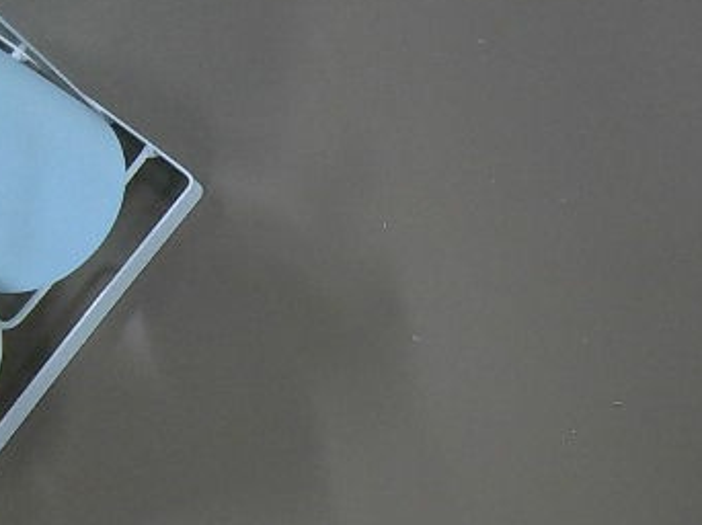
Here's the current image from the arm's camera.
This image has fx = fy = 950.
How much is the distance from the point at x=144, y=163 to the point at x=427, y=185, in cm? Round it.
around 13 centimeters
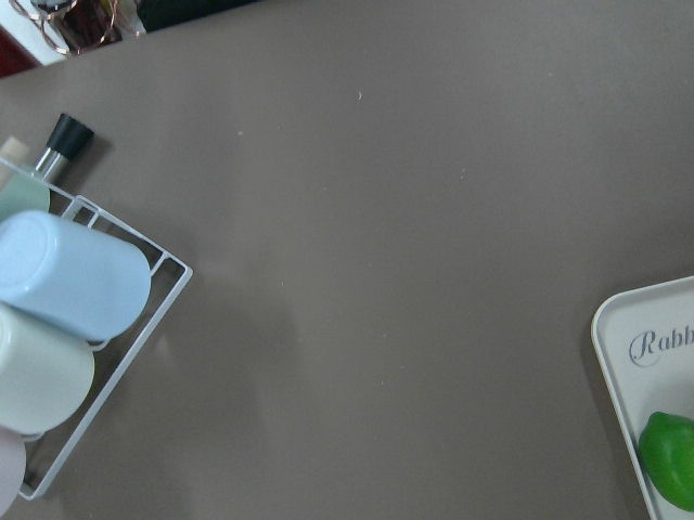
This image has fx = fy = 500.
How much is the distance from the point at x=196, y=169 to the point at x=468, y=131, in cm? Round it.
around 26 centimeters
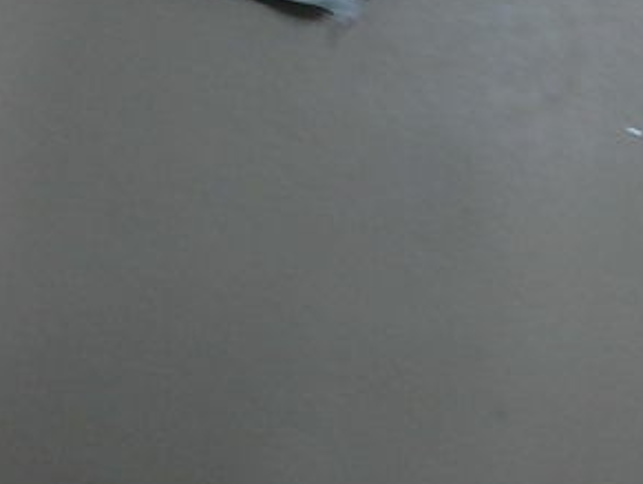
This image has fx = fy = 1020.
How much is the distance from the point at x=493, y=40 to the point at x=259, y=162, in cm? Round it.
around 11 centimeters
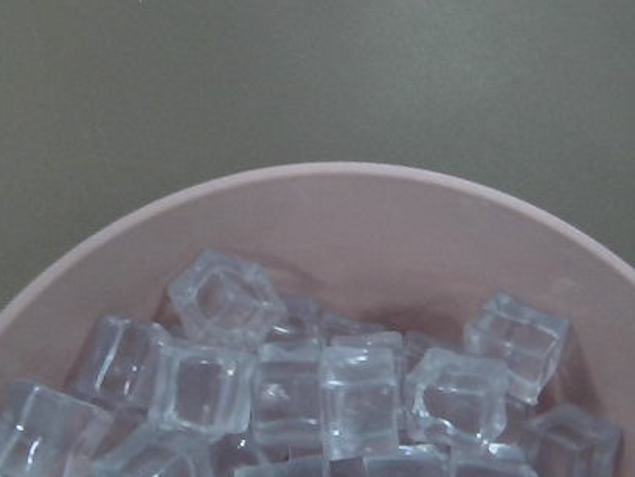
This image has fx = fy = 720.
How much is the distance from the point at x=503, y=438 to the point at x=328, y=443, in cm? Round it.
around 5 centimeters
